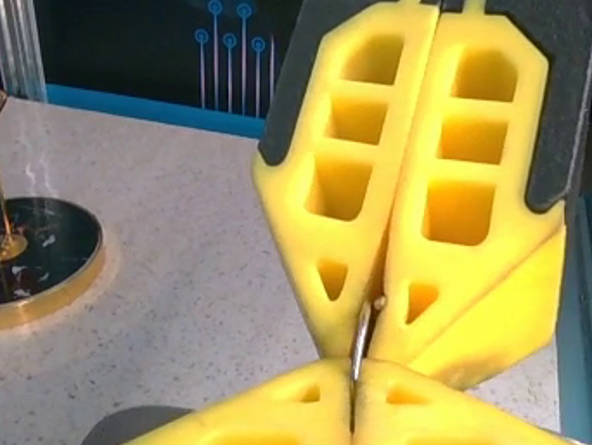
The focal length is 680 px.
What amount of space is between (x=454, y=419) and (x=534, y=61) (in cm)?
5.6

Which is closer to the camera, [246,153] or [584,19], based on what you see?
[584,19]

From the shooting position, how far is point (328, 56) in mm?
113

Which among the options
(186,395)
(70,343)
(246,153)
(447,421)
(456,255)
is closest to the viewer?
(447,421)

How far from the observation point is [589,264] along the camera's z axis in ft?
1.975

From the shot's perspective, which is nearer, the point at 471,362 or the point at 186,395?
the point at 471,362

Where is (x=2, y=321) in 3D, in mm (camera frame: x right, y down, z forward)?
(-215, 71, 521)

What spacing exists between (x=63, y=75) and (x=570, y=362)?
0.729m

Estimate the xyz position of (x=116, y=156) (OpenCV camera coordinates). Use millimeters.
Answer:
(-194, -73, 743)

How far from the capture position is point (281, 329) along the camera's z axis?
52.8 cm

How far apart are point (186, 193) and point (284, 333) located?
221mm

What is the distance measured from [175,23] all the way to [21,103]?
0.713ft

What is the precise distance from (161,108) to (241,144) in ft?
0.526

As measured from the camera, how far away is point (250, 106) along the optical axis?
0.846 meters

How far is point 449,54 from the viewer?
0.106 meters

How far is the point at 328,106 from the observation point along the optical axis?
0.362 ft

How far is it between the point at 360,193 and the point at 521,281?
0.093 ft

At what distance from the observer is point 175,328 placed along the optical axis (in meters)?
0.528

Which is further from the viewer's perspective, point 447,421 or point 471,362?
point 471,362

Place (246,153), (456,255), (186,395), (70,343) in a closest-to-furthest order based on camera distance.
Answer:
(456,255) → (186,395) → (70,343) → (246,153)

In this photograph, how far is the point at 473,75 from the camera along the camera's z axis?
108 mm

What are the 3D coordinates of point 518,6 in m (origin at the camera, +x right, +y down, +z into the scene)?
(0.036, -0.035, 0.105)

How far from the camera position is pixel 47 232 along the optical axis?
0.591 metres
